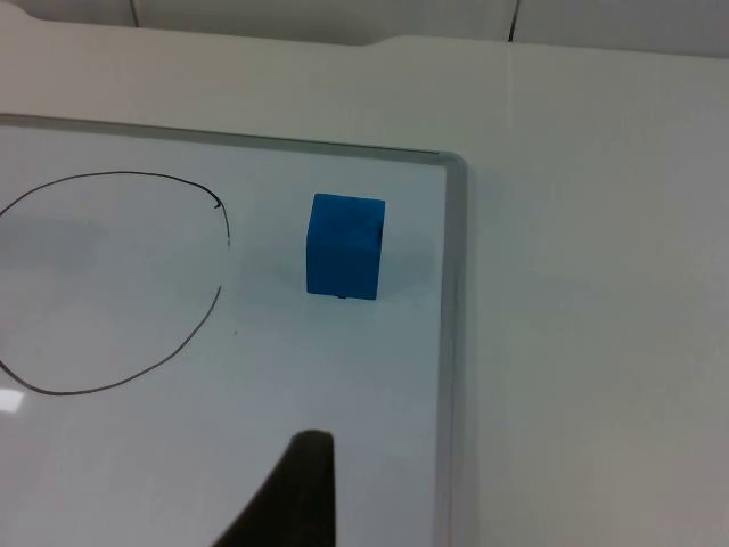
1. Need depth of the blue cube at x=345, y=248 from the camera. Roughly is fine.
approx. 17 in
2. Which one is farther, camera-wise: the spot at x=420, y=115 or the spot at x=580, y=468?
the spot at x=420, y=115
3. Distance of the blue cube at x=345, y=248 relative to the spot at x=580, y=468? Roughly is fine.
approx. 8 in
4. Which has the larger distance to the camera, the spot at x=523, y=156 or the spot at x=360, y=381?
the spot at x=523, y=156
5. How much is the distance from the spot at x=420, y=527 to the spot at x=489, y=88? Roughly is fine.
approx. 17 in
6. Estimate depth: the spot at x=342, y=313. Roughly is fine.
approx. 19 in
